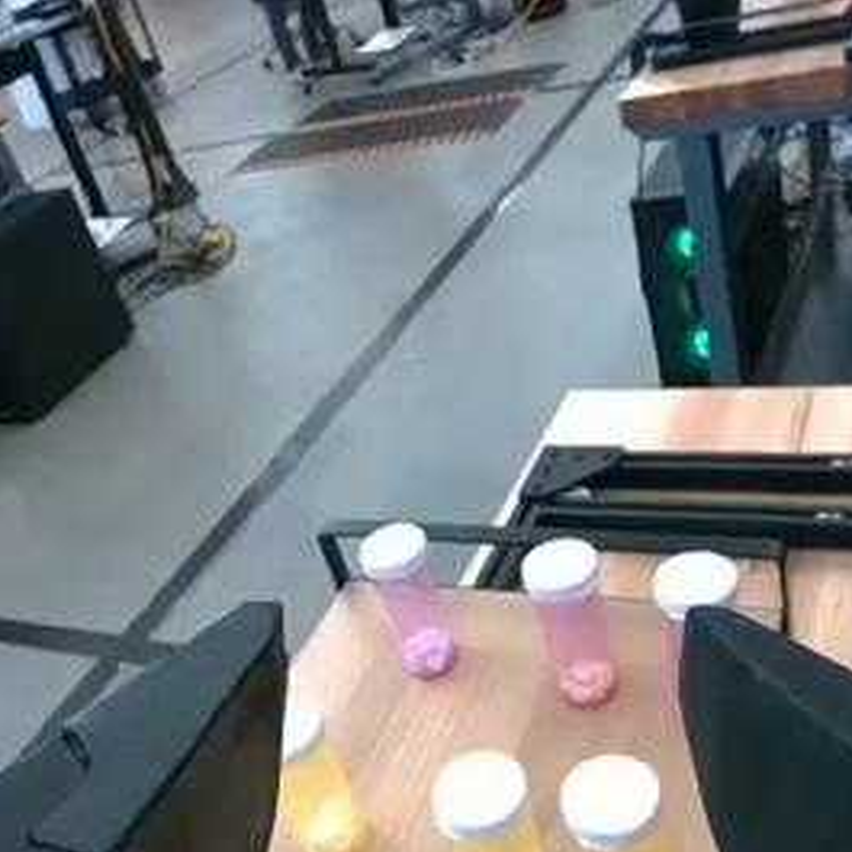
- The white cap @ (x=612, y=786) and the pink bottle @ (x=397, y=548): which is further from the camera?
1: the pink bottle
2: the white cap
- 1
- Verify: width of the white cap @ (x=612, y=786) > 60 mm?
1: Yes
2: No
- 2
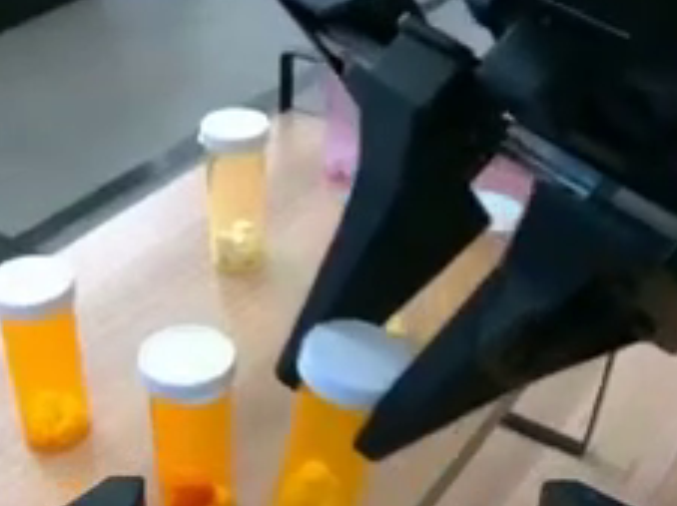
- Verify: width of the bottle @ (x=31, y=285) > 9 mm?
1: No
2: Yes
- 2
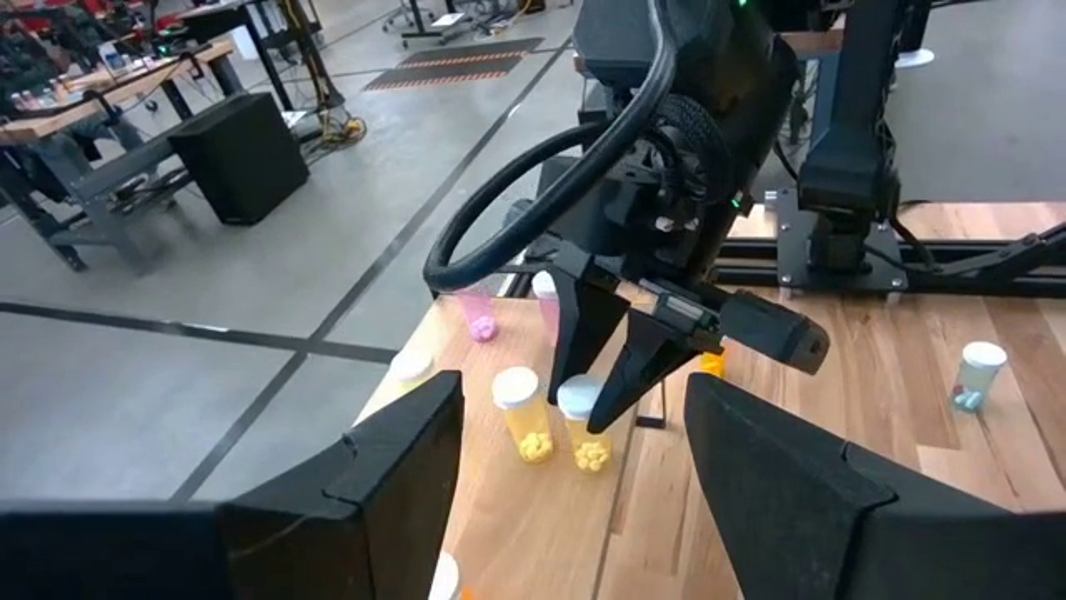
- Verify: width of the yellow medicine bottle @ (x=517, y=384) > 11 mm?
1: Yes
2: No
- 1
